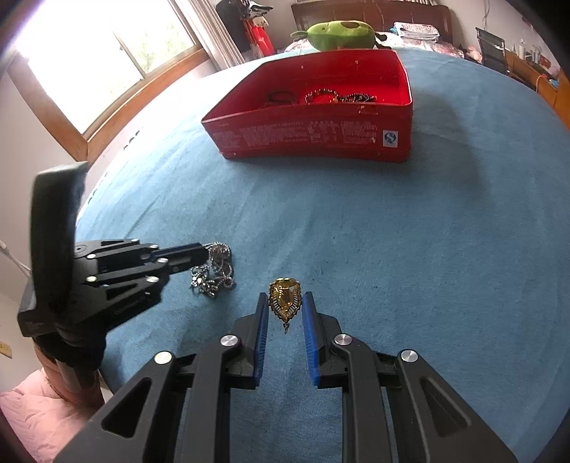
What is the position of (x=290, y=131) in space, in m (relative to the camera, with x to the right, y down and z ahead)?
(0.007, -0.118, 0.211)

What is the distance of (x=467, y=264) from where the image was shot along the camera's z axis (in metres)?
0.131

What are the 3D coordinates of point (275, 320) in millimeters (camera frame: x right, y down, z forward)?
(-7, 62, 165)

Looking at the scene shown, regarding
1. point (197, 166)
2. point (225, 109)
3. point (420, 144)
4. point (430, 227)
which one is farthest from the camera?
point (197, 166)

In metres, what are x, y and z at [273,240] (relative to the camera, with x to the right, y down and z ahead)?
(-0.010, -0.002, 0.200)

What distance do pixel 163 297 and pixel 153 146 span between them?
42.8 cm

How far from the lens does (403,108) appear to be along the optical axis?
0.460 ft

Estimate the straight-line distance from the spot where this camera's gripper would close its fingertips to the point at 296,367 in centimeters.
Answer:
5.8

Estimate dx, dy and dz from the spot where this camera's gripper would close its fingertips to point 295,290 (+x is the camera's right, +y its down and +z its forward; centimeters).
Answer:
(0.5, -0.8, -0.4)

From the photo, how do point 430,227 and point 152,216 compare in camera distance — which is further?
point 152,216

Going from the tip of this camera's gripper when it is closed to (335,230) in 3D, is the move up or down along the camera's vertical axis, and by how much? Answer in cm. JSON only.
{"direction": "up", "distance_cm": 4.7}

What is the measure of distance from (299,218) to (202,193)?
0.465 feet

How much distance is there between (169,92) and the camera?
124.5cm

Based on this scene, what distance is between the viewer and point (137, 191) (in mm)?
349

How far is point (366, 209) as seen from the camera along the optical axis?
0.183 meters

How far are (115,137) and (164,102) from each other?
0.486 metres

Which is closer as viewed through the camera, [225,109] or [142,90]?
[225,109]

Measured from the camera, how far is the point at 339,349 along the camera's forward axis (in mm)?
73

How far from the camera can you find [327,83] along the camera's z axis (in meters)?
0.320

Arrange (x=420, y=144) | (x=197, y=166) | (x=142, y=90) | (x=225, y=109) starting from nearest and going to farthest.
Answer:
(x=420, y=144) < (x=225, y=109) < (x=197, y=166) < (x=142, y=90)

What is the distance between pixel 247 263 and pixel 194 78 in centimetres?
199.7

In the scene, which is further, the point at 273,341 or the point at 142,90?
the point at 142,90

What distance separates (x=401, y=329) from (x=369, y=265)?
5.6cm

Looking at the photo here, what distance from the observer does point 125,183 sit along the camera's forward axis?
0.400 m

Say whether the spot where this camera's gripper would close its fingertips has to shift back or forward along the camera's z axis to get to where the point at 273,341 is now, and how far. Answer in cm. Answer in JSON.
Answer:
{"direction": "forward", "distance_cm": 2.8}

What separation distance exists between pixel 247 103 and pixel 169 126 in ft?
1.056

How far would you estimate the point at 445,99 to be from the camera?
0.724 feet
